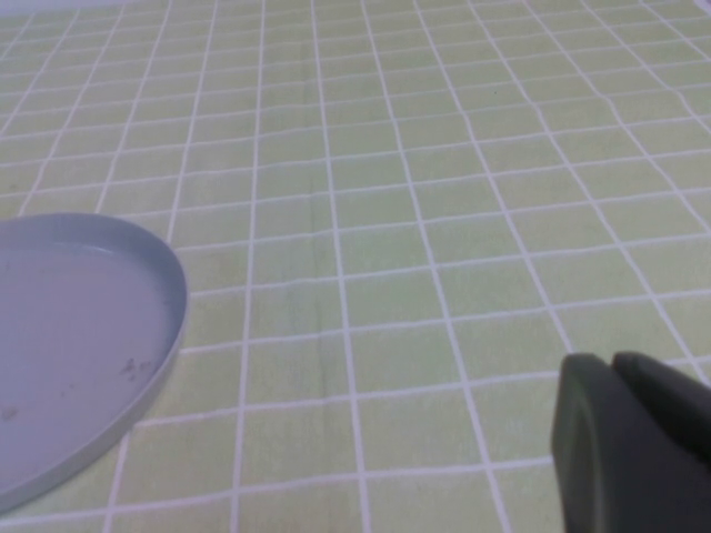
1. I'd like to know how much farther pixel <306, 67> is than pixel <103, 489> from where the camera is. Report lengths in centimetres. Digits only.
27.4
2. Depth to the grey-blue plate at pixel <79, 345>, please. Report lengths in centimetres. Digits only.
32.8
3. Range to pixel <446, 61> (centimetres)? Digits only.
53.6
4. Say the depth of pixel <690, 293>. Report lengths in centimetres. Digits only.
32.9
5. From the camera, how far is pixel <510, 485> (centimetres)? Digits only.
25.9
